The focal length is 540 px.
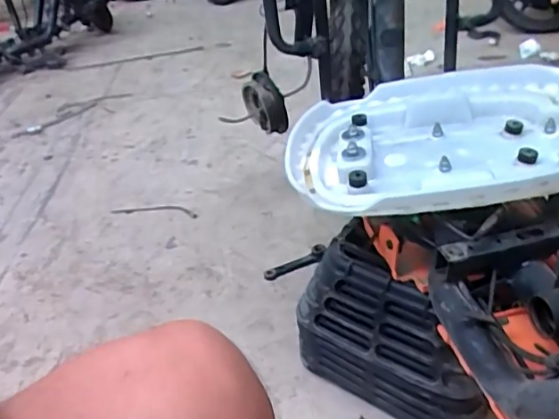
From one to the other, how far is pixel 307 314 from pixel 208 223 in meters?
0.447

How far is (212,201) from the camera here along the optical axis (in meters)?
1.154

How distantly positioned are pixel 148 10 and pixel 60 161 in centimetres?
55.4

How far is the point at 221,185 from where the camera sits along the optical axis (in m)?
1.176

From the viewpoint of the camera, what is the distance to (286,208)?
3.691 feet

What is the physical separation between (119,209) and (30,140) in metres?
0.352

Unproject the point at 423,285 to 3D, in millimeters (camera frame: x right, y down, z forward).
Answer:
(162, 86, 613)

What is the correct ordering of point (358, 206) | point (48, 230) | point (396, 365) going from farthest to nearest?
point (48, 230)
point (396, 365)
point (358, 206)

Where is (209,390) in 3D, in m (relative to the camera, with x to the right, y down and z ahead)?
(-0.033, 0.084, 0.253)

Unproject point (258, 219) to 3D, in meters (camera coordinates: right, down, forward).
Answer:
(-0.043, 0.020, 1.084)

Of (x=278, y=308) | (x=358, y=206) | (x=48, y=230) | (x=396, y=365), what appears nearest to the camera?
(x=358, y=206)

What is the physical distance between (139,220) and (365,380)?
1.944 ft

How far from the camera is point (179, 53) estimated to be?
1710mm

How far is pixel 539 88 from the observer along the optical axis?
67.6 centimetres

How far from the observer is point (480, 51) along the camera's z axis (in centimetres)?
179.2

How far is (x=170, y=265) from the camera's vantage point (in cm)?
99.0

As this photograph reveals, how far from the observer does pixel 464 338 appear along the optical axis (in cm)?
49.1

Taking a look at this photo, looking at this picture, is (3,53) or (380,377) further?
(3,53)

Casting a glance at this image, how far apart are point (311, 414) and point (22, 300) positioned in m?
0.540

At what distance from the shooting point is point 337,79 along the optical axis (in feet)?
2.892

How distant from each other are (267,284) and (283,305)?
58 mm

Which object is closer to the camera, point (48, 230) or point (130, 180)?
point (48, 230)

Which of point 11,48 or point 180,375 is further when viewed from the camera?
point 11,48
